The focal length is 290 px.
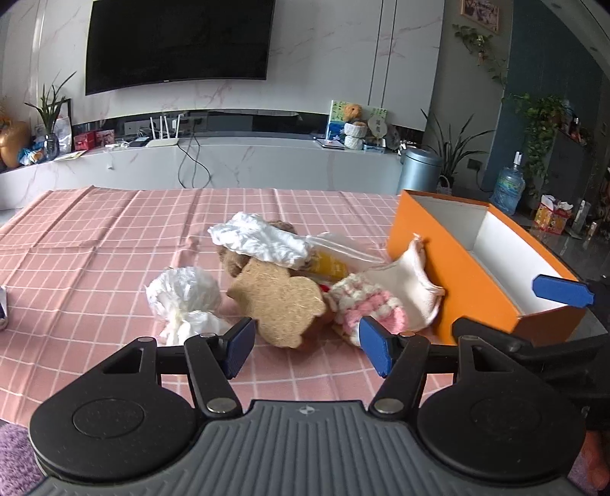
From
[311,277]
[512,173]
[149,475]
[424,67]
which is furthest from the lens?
[512,173]

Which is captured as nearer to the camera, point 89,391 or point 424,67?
point 89,391

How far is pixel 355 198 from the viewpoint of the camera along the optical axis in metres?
0.698

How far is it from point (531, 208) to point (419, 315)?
2.785 metres

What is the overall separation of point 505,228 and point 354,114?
147.5 centimetres

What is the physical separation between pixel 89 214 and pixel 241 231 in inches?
18.11

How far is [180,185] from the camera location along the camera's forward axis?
155.7 centimetres

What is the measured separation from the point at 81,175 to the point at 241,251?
1.798m

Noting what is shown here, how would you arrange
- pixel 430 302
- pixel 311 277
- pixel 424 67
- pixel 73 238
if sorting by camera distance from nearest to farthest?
pixel 430 302 → pixel 311 277 → pixel 73 238 → pixel 424 67

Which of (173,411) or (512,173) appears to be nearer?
(173,411)

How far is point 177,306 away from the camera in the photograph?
26.6 cm

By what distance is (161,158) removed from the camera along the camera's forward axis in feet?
4.706

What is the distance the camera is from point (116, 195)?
1.925 ft

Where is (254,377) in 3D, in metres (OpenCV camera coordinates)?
(-0.053, 0.124, 0.266)

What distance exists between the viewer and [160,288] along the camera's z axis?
0.271 meters

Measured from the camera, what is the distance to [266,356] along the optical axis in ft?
0.953

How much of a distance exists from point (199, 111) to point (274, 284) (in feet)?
5.598

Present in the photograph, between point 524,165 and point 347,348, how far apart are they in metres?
2.817

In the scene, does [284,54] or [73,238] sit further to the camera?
[284,54]

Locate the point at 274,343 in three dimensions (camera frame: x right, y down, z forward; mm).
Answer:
(-32, 89, 275)

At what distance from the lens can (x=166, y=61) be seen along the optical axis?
4.100ft

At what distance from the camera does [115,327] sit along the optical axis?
28.3 cm

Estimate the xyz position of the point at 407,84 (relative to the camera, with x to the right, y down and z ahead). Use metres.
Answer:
(0.710, -1.203, 1.656)
